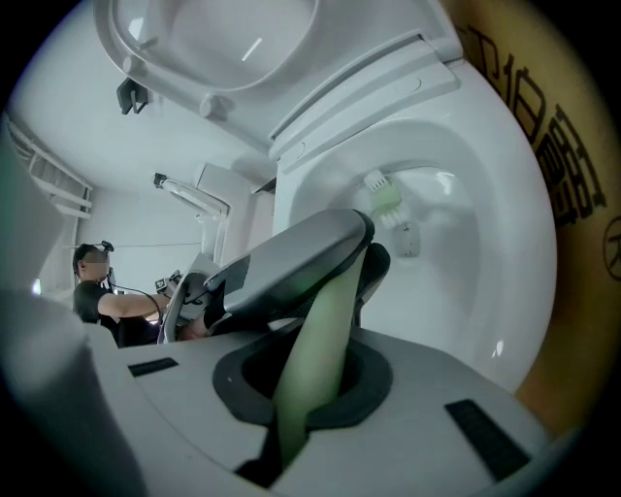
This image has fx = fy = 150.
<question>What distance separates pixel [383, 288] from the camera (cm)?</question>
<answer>I'd say 33.0 cm.</answer>
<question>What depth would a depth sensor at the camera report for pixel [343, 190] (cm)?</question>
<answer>30.1 cm.</answer>
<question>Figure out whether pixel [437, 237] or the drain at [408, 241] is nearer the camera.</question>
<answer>It's pixel [437, 237].</answer>
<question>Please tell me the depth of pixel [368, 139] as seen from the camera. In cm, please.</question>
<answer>Roughly 17.6 cm.</answer>
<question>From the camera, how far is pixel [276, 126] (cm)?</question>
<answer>I'd estimate 24.2 cm.</answer>
